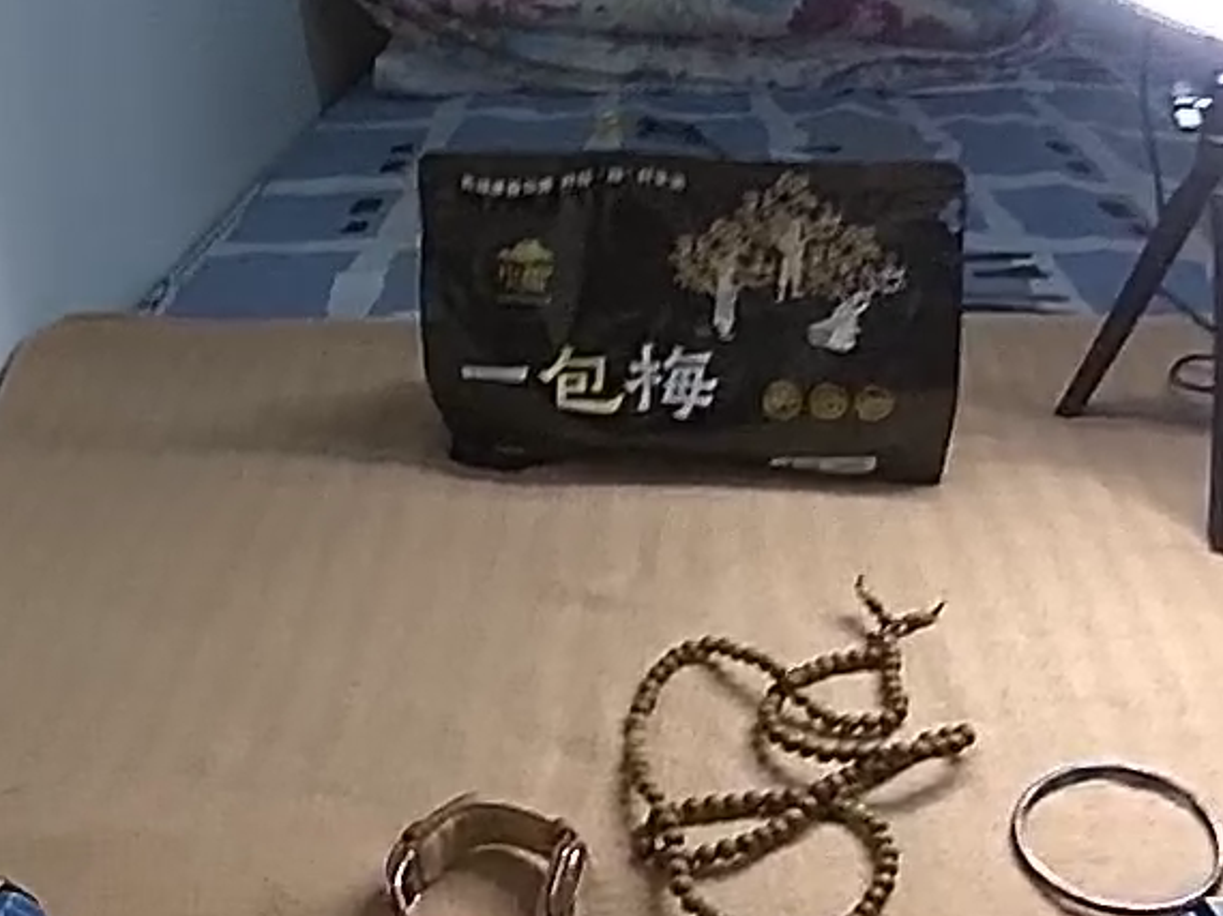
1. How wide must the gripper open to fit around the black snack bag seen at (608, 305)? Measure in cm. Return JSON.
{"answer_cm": 13.0}
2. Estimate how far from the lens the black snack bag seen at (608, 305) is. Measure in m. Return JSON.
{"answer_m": 0.562}
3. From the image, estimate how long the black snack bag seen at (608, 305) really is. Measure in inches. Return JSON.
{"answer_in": 9.1}
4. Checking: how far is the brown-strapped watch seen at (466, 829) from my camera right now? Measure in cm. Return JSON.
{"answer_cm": 38.6}
